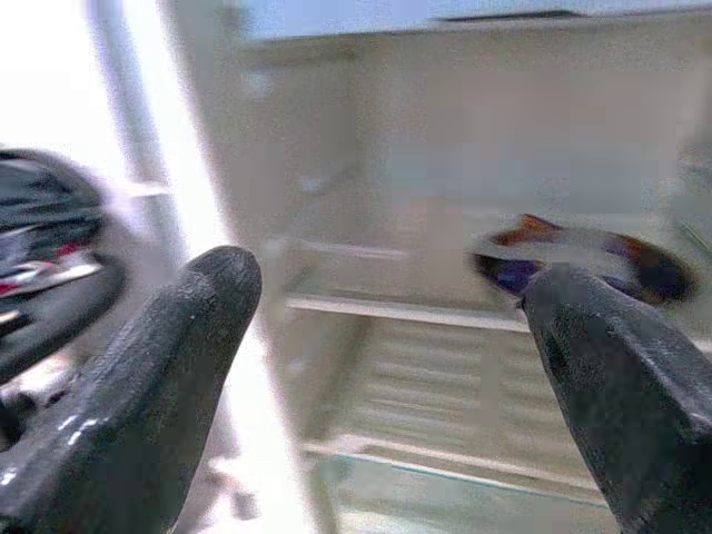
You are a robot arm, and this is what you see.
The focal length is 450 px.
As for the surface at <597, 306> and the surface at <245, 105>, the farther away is the surface at <245, 105>.
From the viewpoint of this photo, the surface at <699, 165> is 43 centimeters away.
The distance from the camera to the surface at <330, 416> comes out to 46 centimeters.
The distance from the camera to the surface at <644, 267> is 31 centimeters.
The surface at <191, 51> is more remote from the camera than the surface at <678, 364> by 21 centimeters.
